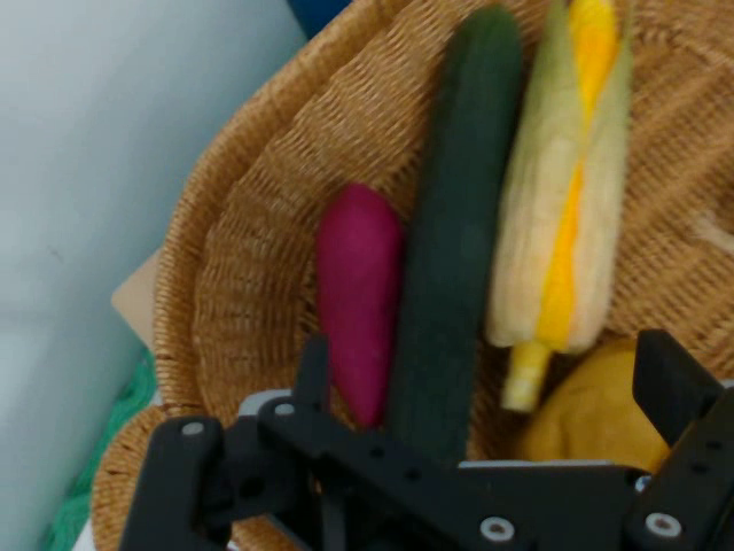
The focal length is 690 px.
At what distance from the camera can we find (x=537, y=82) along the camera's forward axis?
12.89 inches

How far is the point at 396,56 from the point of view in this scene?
35.0 centimetres

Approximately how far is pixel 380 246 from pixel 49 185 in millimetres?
251

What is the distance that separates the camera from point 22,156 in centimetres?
42.2

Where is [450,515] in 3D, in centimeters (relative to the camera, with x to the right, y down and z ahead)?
(1.1, 3.4, 9.7)

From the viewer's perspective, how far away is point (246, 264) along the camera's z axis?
35.6cm

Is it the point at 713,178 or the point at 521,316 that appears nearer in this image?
the point at 521,316

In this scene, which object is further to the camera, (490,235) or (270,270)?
(270,270)

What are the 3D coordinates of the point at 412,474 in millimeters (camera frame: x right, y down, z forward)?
(7, 32, 110)

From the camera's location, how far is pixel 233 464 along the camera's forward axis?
0.127m

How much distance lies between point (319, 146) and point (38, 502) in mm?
453

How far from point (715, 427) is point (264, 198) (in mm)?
264

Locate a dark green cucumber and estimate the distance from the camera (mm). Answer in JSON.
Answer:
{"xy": [452, 253], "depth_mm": 311}

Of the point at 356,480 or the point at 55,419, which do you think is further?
the point at 55,419

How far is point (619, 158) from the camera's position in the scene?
31.2 cm

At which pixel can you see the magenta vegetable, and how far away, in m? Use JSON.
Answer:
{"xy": [358, 293], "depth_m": 0.319}

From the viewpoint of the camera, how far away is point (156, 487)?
0.111 meters

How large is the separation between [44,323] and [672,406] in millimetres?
467

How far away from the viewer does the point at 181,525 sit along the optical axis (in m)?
0.101
